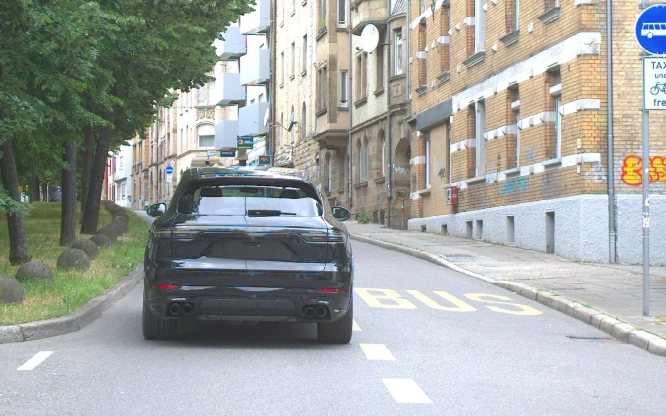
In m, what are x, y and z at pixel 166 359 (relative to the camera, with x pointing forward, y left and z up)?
(14.13, 1.42, -1.28)

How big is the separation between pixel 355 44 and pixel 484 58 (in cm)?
2258

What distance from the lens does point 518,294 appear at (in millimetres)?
24998

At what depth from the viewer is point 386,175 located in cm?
6082

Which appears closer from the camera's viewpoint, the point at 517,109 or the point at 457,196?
the point at 517,109

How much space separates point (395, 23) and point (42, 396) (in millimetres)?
46630

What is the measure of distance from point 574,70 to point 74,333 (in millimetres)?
21543

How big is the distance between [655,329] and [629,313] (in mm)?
1858

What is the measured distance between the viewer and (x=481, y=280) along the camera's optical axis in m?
29.0

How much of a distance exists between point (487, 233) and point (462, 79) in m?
5.19

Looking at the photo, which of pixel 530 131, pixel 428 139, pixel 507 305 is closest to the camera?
pixel 507 305

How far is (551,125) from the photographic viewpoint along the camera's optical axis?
122ft

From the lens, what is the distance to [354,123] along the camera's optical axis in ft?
216

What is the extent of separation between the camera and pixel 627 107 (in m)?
33.4

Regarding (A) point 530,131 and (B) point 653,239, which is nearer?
(B) point 653,239

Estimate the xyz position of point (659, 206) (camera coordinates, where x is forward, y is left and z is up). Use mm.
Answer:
(33334, -6494, 38)

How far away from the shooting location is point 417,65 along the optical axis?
5466 centimetres

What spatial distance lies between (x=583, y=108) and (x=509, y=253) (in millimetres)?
3602

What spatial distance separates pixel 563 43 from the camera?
36116mm

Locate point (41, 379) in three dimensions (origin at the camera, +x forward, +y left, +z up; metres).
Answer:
(12.50, 2.20, -1.29)

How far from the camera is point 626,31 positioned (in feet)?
110

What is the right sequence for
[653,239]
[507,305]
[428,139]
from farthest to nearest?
[428,139], [653,239], [507,305]

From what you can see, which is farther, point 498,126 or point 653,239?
point 498,126
